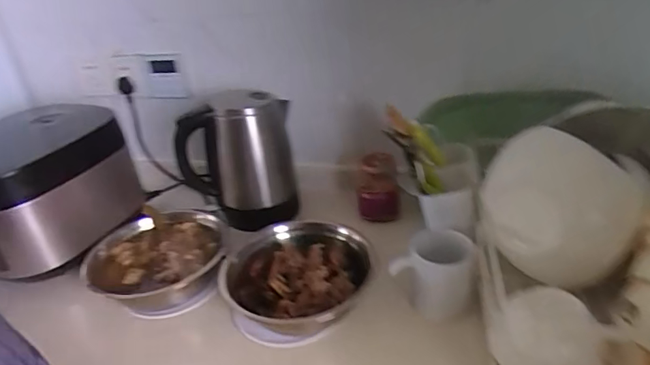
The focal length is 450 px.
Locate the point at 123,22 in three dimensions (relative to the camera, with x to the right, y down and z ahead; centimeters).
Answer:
(-37.6, -29.8, 84.4)

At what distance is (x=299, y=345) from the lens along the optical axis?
1.929 ft

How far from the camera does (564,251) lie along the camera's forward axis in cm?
49.7

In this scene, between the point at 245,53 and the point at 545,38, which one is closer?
the point at 545,38

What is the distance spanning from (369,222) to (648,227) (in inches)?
16.92

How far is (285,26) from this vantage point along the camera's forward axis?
30.16 inches

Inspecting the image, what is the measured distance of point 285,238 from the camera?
713mm

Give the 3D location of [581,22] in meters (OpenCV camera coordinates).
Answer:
(0.452, -0.282, 0.799)

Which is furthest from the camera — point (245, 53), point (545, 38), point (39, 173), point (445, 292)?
point (245, 53)

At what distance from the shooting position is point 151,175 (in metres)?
1.008

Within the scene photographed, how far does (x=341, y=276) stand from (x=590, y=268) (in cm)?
30.5

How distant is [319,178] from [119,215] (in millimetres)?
400

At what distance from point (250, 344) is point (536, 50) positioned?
0.699 meters

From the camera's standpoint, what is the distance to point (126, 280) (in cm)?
64.3

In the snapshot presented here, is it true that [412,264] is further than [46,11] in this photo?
No

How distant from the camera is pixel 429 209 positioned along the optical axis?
2.008 ft

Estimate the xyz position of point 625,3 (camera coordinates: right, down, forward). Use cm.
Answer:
(52.4, -31.2, 79.1)

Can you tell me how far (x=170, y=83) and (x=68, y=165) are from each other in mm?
258

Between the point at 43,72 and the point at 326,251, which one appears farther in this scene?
the point at 43,72

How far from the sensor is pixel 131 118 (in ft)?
3.092

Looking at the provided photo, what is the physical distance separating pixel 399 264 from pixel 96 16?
2.373 feet

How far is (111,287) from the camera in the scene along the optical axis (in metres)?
0.632

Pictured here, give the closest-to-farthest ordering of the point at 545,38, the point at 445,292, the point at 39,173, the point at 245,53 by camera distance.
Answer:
the point at 445,292
the point at 39,173
the point at 545,38
the point at 245,53
